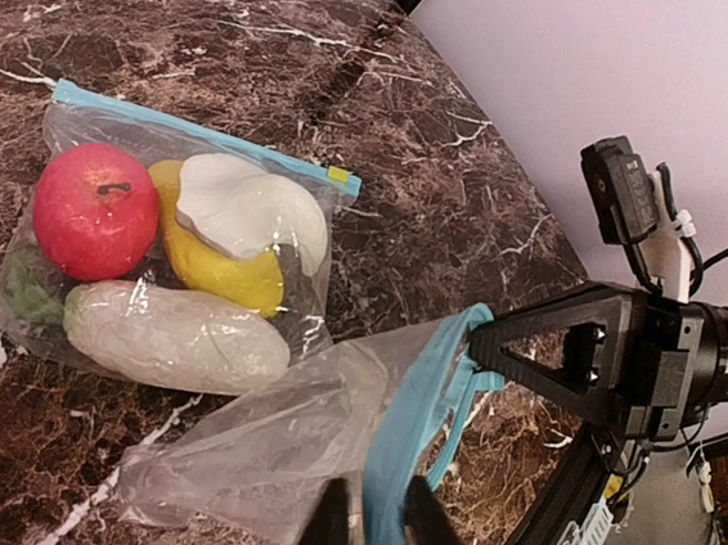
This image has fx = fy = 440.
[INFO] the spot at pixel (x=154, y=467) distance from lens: 21.3 cm
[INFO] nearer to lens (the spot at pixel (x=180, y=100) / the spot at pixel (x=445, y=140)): the spot at pixel (x=180, y=100)
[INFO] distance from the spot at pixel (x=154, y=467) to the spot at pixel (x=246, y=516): 5.8 cm
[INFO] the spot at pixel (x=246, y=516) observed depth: 21.9 cm
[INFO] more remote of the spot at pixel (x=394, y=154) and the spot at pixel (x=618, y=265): the spot at pixel (x=618, y=265)
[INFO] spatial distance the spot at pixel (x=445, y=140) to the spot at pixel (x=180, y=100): 33.5 cm
